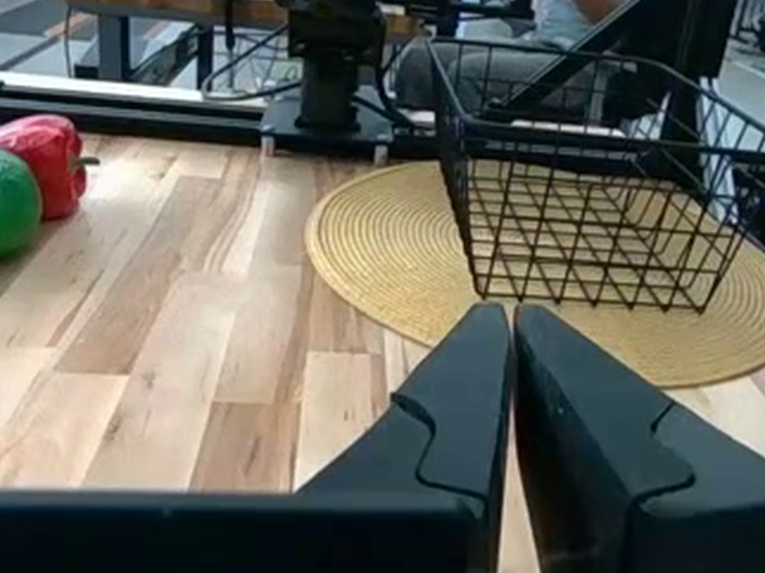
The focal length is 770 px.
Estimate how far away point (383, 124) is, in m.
0.760
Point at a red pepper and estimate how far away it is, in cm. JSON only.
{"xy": [36, 139], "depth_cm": 52.0}
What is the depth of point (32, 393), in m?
0.370
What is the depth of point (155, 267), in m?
0.498
